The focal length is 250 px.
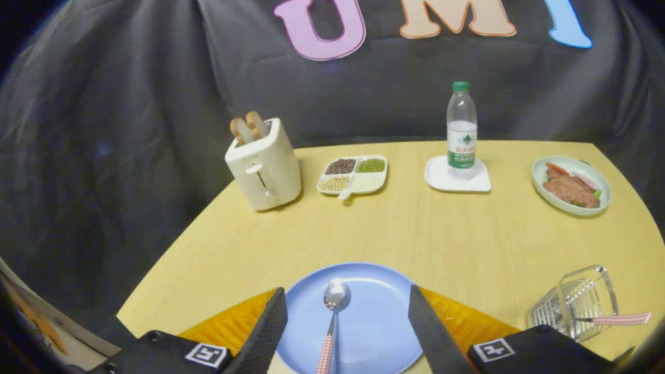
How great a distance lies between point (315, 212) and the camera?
536 millimetres

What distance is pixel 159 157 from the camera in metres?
0.783

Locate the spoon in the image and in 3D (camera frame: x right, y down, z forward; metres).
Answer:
[331, 331], at (-0.005, 0.207, 0.264)

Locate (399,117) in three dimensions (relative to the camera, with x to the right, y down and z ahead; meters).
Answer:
(0.205, -0.250, 0.727)

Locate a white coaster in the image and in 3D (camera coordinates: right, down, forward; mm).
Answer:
(458, 176), at (276, -28, 500)

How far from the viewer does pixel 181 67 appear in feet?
2.494

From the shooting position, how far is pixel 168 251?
530mm

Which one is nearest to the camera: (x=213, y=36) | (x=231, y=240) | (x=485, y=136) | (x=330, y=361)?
(x=330, y=361)

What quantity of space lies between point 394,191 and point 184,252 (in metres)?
0.528

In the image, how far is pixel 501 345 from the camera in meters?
0.056

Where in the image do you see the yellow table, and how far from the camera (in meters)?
(436,238), 0.383 meters

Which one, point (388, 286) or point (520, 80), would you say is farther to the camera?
point (520, 80)

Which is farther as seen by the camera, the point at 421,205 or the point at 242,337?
the point at 421,205

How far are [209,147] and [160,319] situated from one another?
2.685 ft

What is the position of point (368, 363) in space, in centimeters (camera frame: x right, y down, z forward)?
(3.8, 23.8, 22.0)

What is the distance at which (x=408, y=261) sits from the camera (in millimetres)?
357

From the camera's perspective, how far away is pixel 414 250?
0.373m

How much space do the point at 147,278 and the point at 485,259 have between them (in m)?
0.729

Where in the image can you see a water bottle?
(461,129)

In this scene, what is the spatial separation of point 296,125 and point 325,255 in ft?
2.063

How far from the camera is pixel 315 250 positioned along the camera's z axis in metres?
0.431

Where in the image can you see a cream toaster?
[263,173]
